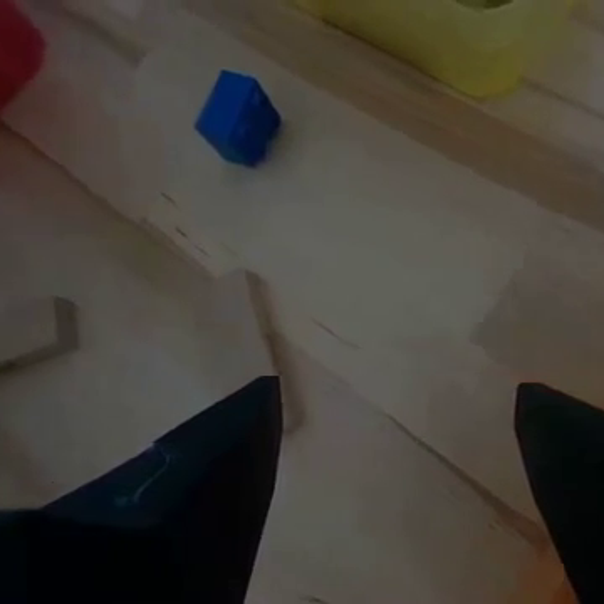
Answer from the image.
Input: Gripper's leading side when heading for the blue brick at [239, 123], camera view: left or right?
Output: Left
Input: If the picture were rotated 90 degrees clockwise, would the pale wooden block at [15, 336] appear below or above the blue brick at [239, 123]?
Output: Above
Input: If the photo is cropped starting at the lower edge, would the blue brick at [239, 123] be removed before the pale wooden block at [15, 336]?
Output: No
